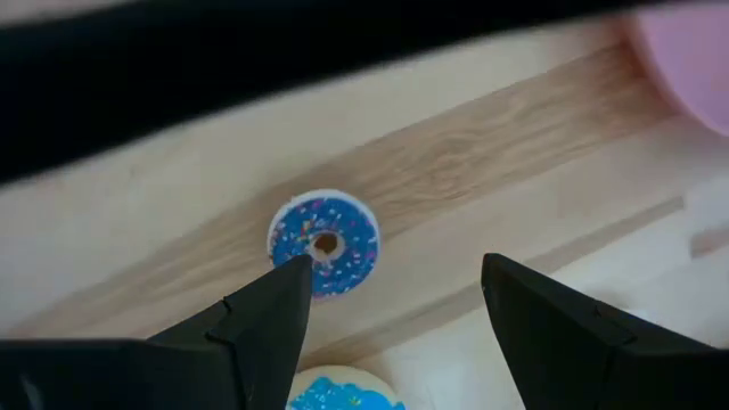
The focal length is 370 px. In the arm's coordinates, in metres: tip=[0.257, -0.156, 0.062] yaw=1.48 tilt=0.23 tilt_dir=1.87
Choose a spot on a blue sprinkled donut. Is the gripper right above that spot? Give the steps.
Blue sprinkled donut: at (325, 222)
Where the gripper would land: (363, 218)
Offset right in the picture ≈ -0.017 m
Offset up in the picture ≈ -0.002 m
Picture right, in the arm's axes = (cos(yaw), sin(yaw)) = (cos(1.48), sin(1.48)) = (0.091, 0.996)
Picture up, in the arm's axes = (-sin(yaw), cos(yaw)) = (-0.996, 0.091)
Move = offset right × picture right + offset up × picture up = -0.017 × (0.091, 0.996) + (-0.002) × (-0.996, 0.091) = (0.000, -0.017) m
Goal = tip + move = (0.257, -0.156) + (0.000, -0.017) = (0.257, -0.173) m
Length of the move = √(0.000² + (-0.017)²) = 0.017 m
Lined up (within 0.02 m)? 0.017 < 0.02, so yes
